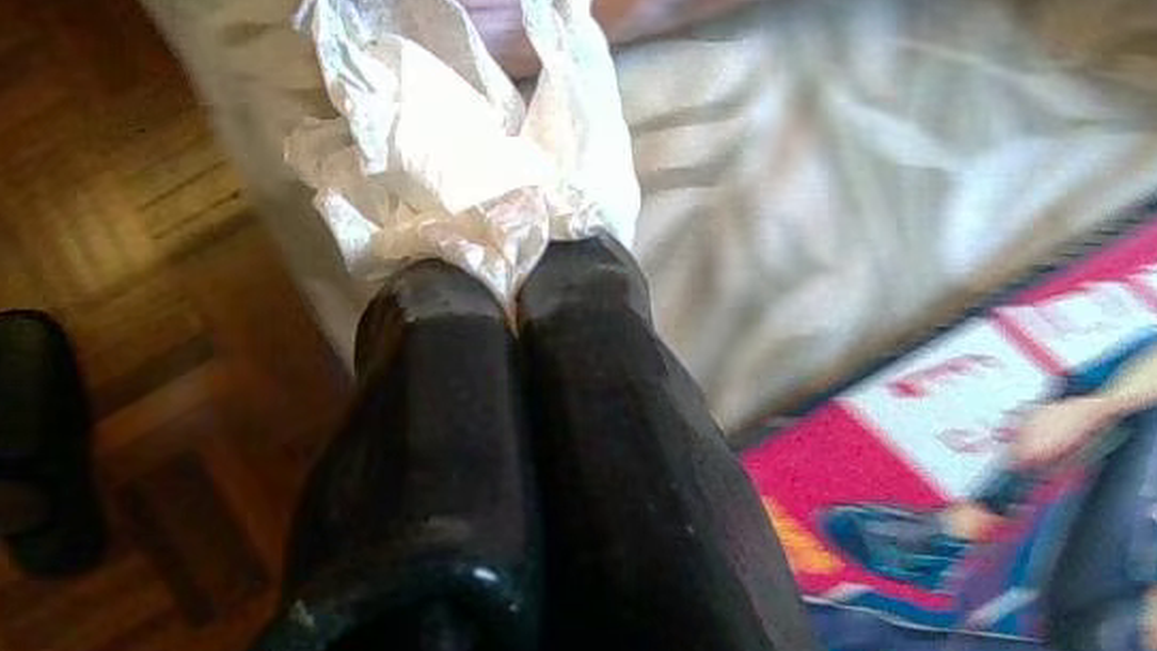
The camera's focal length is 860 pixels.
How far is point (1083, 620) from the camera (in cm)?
21.0
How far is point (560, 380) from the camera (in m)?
0.067
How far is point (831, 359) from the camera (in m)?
0.210
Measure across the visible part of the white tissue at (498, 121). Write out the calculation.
Physical span ≈ 4.2 cm
Opposite edges: (294, 133), (622, 115)
Span in pixels = √((622 − 294)² + (133 − 115)²) = 328 px
